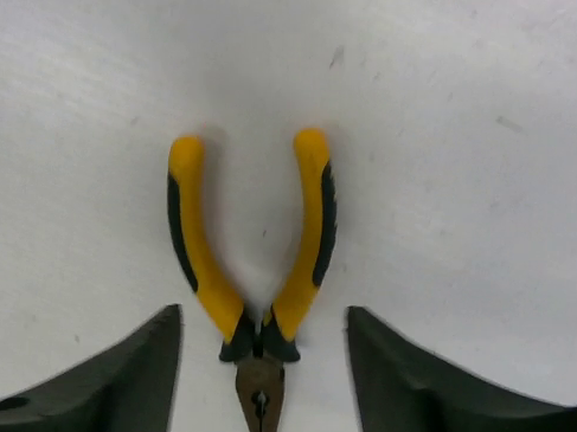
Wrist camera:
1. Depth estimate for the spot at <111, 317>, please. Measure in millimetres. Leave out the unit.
196
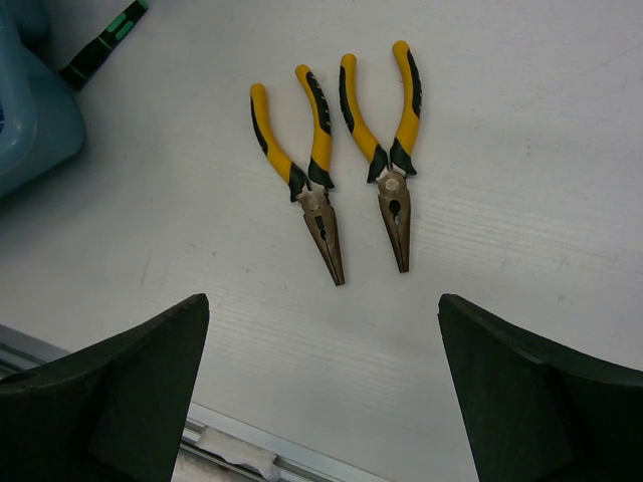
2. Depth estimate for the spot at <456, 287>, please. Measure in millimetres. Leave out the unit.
263
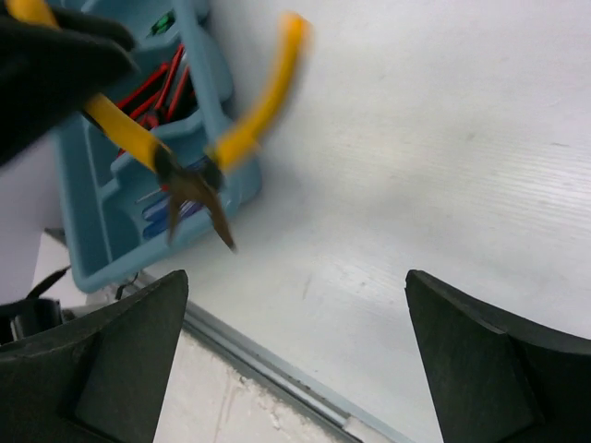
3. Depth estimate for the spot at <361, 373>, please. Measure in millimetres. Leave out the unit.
345
